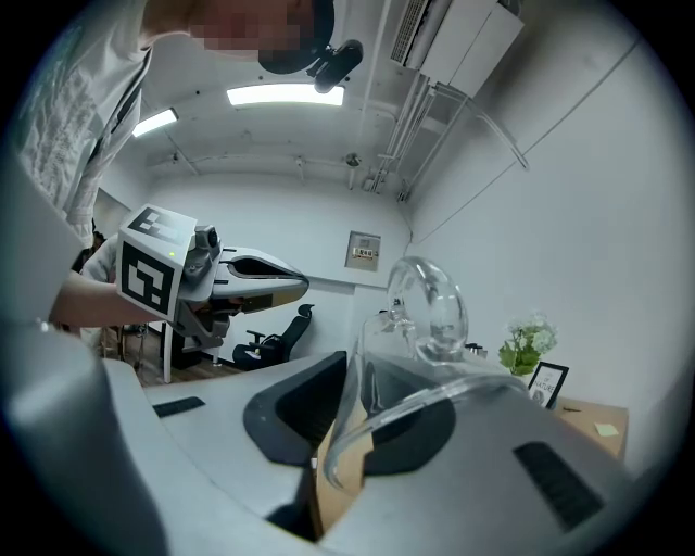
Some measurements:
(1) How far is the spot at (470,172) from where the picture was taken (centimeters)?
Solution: 113 centimeters
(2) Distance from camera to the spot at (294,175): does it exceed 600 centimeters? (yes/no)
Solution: no
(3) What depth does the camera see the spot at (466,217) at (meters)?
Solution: 1.22 meters
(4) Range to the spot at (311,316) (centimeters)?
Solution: 191 centimeters
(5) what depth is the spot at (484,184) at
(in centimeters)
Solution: 98 centimeters
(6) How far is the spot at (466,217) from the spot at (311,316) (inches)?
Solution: 76 inches
